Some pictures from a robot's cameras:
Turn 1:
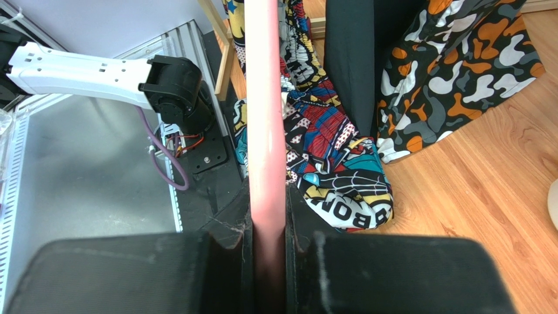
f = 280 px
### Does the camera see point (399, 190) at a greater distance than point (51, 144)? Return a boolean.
false

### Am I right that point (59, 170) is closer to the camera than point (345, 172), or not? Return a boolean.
false

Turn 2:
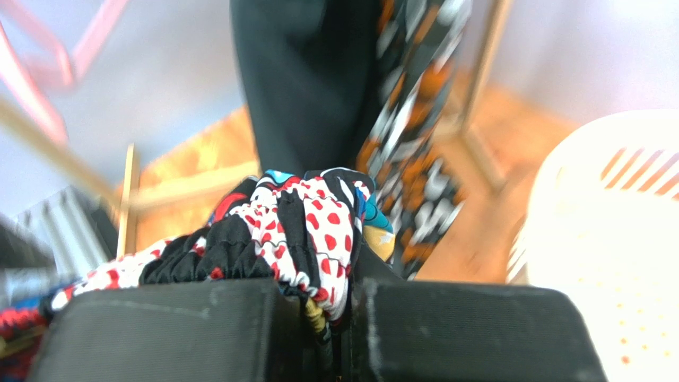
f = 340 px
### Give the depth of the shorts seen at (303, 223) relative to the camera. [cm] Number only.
9.0

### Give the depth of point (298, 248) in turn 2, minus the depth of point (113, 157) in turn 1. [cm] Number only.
-48.5

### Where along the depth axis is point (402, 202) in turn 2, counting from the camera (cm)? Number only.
54.6

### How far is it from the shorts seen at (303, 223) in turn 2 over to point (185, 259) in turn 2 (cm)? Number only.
3.0

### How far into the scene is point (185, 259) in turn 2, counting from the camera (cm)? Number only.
8.3

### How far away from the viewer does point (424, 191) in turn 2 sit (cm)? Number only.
55.4

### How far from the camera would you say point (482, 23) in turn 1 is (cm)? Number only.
40.7

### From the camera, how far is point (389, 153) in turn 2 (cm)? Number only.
27.5

